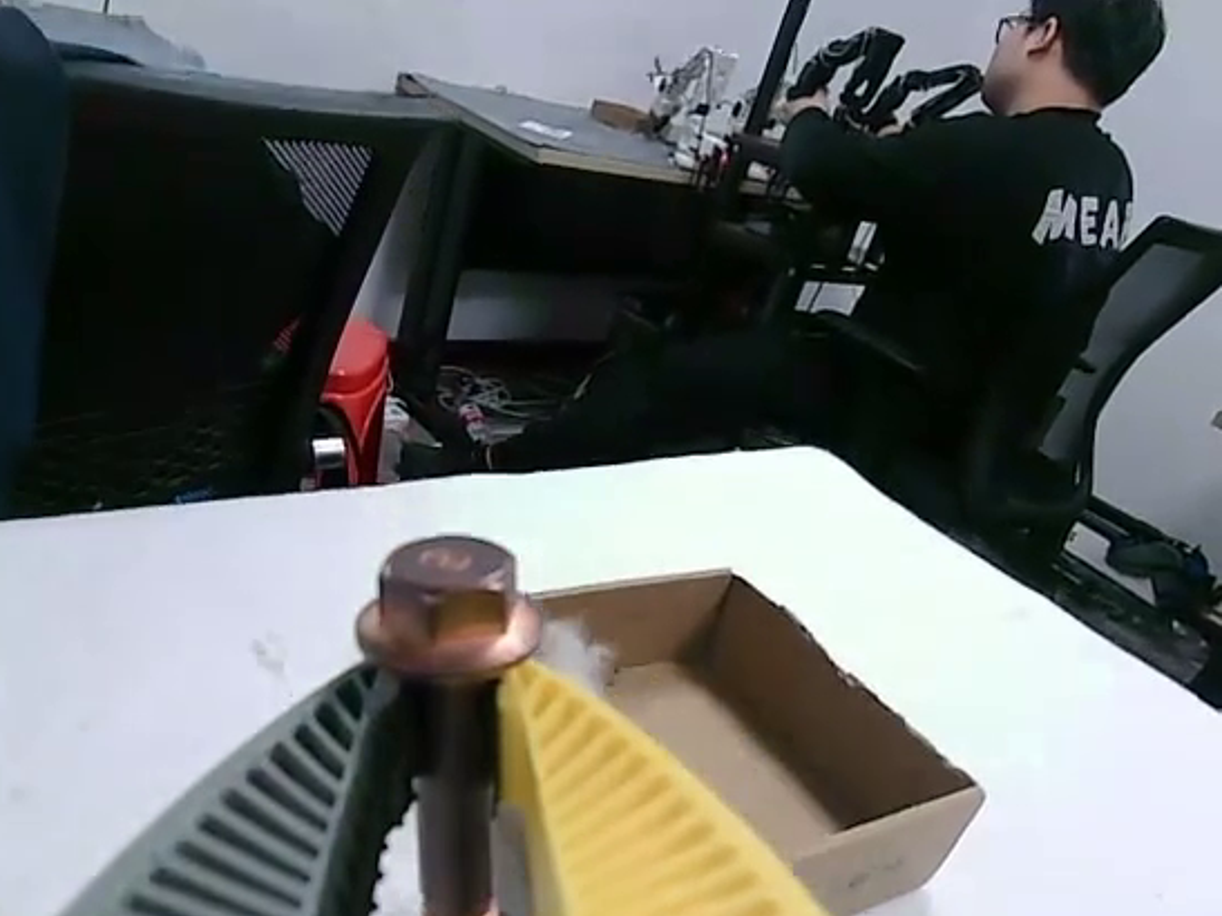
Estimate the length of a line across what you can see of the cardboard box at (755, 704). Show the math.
True size ≈ 15.6 cm
Edges: (630, 583), (932, 875)
Size in the image = √((932 - 630)² + (875 - 583)²) = 420 px
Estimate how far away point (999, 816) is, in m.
0.43
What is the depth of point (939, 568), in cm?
63.0
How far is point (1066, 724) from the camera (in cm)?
50.3
